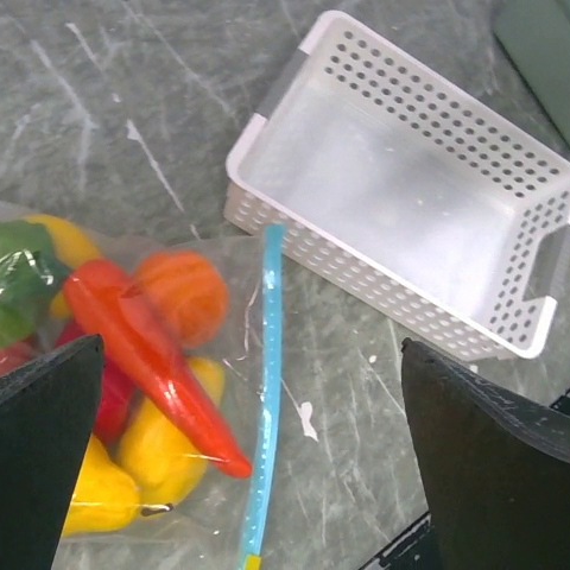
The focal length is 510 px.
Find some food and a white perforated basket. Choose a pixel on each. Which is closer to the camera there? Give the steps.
Food: pixel (126, 344), depth ≈ 32.0 cm
White perforated basket: pixel (411, 227), depth ≈ 51.2 cm
Depths: 32.0 < 51.2
Closer to the camera: food
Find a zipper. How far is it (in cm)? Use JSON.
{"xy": [268, 356], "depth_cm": 38.5}
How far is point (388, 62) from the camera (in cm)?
47.7
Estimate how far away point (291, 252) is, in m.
0.45
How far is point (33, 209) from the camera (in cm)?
41.8
